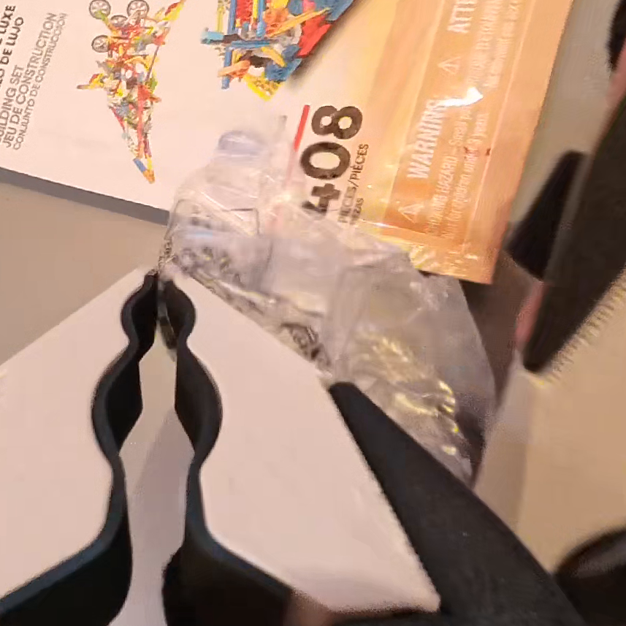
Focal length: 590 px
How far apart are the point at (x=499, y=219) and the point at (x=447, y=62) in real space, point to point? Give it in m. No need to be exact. 0.07 m
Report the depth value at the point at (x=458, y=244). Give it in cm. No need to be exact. 24 cm
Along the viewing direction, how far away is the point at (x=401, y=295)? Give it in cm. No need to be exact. 15 cm
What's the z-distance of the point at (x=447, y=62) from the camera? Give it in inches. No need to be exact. 10 in
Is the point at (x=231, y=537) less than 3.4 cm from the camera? no
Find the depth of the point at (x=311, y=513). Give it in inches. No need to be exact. 3 in
